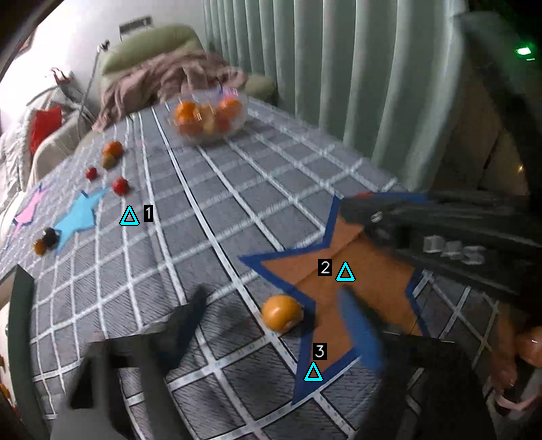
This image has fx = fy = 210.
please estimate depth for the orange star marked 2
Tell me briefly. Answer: Somewhere near 140 millimetres.
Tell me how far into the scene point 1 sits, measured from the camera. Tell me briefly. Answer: Close to 184 millimetres.
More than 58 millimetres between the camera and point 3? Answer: Yes
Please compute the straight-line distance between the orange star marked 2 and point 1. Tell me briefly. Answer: About 214 millimetres.
